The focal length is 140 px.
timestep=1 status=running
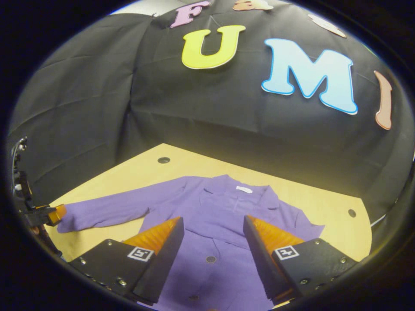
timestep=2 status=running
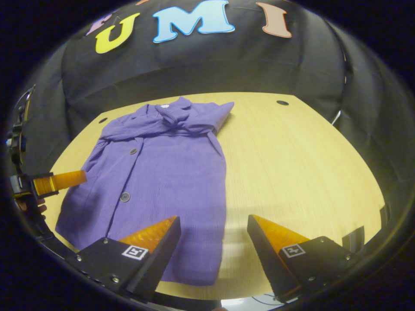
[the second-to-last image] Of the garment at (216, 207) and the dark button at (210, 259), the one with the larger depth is the garment.
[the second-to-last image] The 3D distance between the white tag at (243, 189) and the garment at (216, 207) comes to 4.8 inches.
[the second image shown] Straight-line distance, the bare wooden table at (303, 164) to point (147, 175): 12.1 inches.
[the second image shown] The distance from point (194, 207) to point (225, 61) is 23.9 inches.
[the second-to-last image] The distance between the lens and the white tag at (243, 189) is 16.4 inches.
